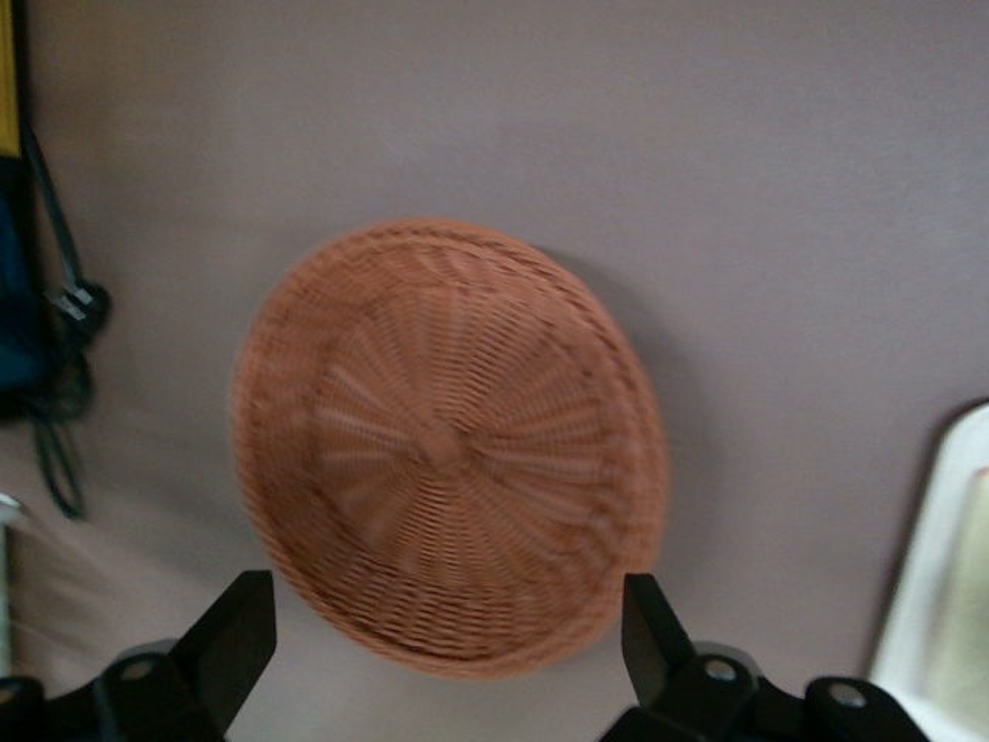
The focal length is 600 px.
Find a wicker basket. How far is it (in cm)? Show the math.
Position in the image: (452, 452)
Endpoints: (393, 223), (506, 674)
Apparent size = sqrt((506 - 393)^2 + (674 - 223)^2) = 465 px
True size: about 28.6 cm
Depth = focal length * true size / apparent size = 600 * 28.6 / 465 = 36.9 cm
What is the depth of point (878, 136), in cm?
30.9
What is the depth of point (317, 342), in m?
0.418
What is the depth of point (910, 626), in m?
0.343
